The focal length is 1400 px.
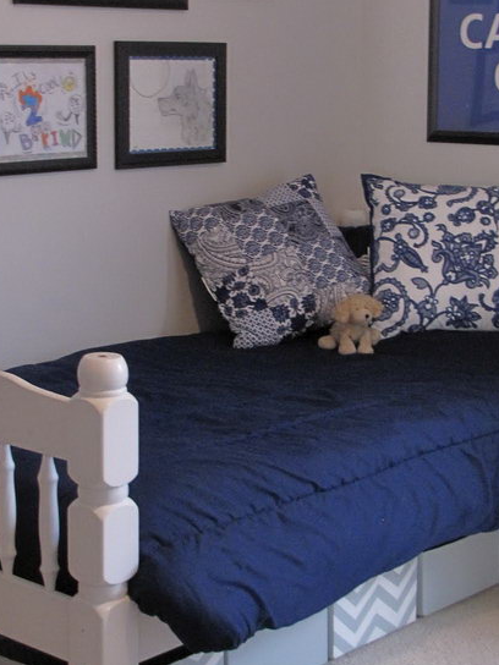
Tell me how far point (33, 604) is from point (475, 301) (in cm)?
165

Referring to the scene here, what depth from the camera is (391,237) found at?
362 cm

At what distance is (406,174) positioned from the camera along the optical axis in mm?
4105

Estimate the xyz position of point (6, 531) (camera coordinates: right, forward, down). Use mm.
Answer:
(-412, 2380, 337)

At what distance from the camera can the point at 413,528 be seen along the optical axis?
9.09 feet

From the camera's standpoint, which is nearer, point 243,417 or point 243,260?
point 243,417

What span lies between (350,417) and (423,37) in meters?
1.56

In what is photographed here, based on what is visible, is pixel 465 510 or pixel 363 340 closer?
pixel 465 510

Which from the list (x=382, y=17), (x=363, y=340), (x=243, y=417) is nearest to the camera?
(x=243, y=417)

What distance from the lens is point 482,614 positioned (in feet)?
10.2

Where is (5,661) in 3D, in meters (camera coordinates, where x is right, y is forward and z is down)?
(-0.43, 2.51, 0.59)

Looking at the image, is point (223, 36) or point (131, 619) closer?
point (131, 619)

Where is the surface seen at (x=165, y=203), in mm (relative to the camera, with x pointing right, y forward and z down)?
(-220, 3661, -339)

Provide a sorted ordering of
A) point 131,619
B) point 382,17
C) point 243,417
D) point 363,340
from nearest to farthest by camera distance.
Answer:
point 131,619, point 243,417, point 363,340, point 382,17

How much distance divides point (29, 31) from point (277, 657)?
5.03ft

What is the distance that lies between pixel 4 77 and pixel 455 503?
1390 mm

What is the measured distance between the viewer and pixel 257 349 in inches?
137

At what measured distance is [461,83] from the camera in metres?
3.93

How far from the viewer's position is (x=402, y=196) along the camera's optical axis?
3.68 metres

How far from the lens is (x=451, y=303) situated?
3.59 meters

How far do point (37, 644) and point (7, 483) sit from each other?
0.28 m

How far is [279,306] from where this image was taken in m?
3.51

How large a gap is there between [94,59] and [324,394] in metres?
1.04
